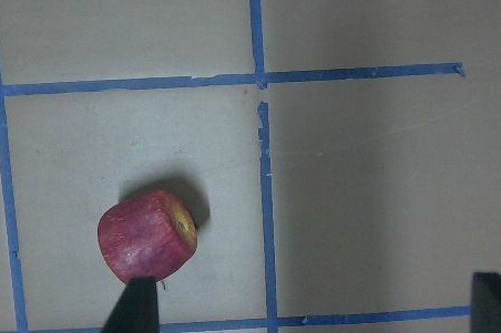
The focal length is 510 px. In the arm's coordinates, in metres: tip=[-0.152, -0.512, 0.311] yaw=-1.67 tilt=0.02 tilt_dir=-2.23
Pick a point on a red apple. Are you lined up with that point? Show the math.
Red apple: pixel (147, 236)
Where the gripper would land: (278, 123)
Error right in the image ≈ -0.114 m
Error up in the image ≈ -0.089 m
Image right, in the arm's axes = (cos(yaw), sin(yaw)) = (cos(-1.67), sin(-1.67)) = (-0.099, -0.995)
Image up, in the arm's axes = (-sin(yaw), cos(yaw)) = (0.995, -0.099)
Move = error right · image right + error up · image up = -0.114 · (-0.099, -0.995) + (-0.089) · (0.995, -0.099) = (-0.077, 0.122) m
Goal = tip + move = (-0.152, -0.512) + (-0.077, 0.122) = (-0.229, -0.390) m
Distance to move = √((-0.077)² + 0.122²) = 0.144 m
Lined up (within 0.02 m)? 0.144 ≥ 0.02, so no
